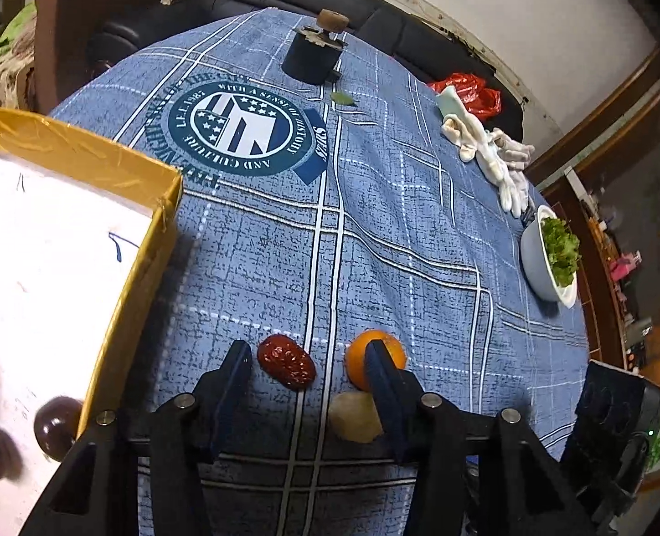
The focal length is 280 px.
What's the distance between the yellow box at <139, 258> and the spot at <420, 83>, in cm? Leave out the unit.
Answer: 57.6
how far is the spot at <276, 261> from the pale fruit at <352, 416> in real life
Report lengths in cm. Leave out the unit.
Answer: 9.5
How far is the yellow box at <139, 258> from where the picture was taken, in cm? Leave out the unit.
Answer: 8.1
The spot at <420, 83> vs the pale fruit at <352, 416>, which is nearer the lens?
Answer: pale fruit at <352, 416>
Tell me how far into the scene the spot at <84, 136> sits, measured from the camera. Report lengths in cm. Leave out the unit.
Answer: 8.4
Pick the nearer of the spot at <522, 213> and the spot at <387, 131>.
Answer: spot at <387, 131>
